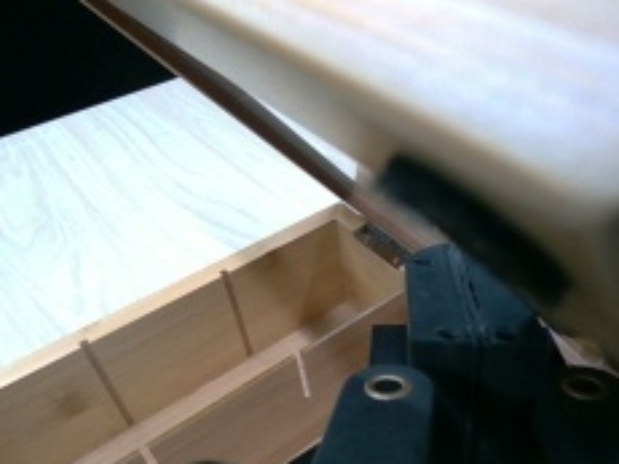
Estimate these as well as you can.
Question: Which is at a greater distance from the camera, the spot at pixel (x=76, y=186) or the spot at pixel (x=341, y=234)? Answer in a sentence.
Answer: I think the spot at pixel (x=76, y=186).

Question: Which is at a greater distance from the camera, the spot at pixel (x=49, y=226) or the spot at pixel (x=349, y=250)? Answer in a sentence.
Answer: I think the spot at pixel (x=49, y=226).

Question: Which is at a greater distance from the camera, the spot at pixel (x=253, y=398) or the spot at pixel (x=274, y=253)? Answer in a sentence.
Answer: I think the spot at pixel (x=274, y=253).

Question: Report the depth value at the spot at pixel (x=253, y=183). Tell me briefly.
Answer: Roughly 50 centimeters from the viewpoint.

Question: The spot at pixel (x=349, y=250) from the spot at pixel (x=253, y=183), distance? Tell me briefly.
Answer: About 19 centimeters, straight-line.

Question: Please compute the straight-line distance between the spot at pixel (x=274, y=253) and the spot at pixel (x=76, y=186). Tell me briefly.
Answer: Looks like 29 centimeters.

